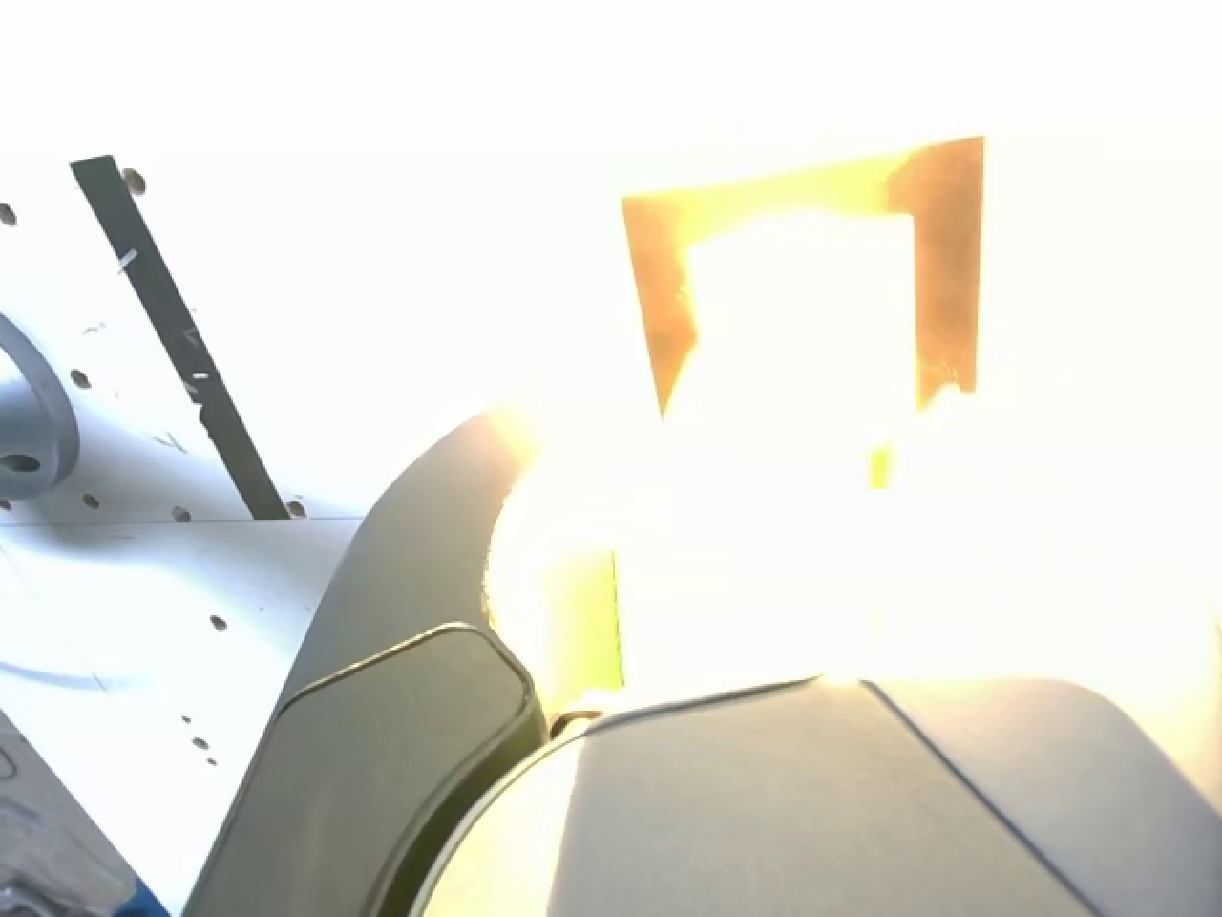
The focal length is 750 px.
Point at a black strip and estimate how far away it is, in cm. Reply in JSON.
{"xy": [182, 341], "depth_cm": 28.4}
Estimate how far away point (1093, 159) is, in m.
0.18
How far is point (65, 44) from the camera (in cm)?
23.4
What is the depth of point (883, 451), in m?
0.23
